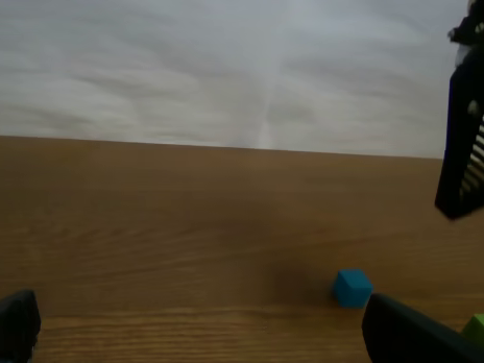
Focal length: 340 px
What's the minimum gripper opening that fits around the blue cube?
3.6 cm.

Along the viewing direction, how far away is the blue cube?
33.2 cm.

